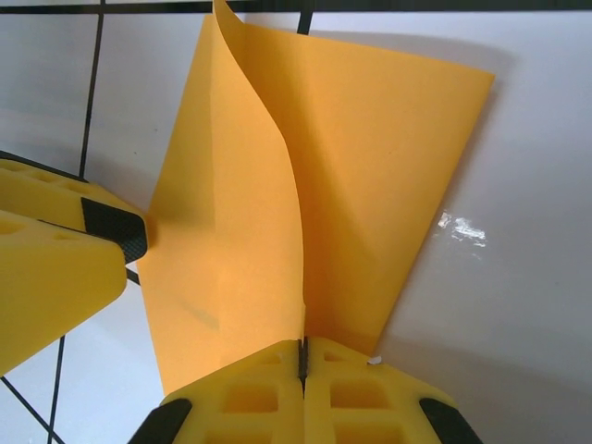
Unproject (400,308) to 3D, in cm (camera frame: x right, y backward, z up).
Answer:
(2.6, -9.0, -2.0)

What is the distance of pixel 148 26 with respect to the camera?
0.13m

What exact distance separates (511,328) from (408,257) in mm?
26

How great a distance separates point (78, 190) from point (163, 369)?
0.241ft

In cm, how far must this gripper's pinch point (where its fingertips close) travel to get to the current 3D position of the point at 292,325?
1.0

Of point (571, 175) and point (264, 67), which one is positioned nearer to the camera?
point (571, 175)

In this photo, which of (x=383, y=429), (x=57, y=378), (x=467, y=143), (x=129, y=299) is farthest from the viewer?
(x=57, y=378)

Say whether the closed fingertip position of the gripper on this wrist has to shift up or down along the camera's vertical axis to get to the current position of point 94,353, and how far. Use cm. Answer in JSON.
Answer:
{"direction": "down", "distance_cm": 2.2}

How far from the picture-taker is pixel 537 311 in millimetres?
75

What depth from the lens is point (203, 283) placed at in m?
0.12

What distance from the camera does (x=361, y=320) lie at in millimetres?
92

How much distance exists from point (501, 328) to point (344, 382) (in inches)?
1.46

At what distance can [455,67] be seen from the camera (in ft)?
0.26

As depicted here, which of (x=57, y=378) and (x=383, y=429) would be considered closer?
(x=383, y=429)

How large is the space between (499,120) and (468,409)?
0.212ft

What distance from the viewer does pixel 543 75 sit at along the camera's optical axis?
73 mm

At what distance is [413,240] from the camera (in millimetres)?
85

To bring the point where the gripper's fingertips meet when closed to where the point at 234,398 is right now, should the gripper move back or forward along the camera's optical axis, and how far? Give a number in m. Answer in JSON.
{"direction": "back", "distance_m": 0.022}

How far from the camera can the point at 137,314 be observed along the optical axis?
143mm

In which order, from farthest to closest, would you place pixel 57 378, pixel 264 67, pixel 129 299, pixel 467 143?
pixel 57 378 > pixel 129 299 > pixel 264 67 > pixel 467 143

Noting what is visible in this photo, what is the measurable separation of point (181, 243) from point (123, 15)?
94 millimetres

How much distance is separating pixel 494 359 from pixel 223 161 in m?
0.09

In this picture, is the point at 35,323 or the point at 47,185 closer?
the point at 35,323

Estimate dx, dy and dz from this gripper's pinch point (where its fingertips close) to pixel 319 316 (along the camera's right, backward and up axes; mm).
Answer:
(4, -3, 10)

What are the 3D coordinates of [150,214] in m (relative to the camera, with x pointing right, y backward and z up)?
(-0.054, -0.135, 0.004)

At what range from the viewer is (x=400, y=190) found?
0.09 meters

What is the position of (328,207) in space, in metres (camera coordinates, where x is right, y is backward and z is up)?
(0.008, -0.093, 0.005)
